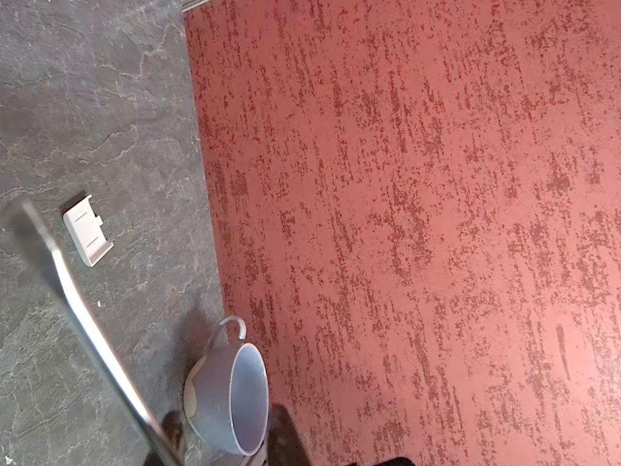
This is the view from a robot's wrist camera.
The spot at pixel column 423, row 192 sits 0.64 meters from the camera.
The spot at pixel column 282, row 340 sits 0.70 meters from the camera.
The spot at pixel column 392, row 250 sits 0.65 meters from the camera.
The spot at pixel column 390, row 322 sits 0.66 meters from the camera.
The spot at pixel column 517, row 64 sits 0.60 meters from the camera.
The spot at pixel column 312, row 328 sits 0.69 meters from the camera.
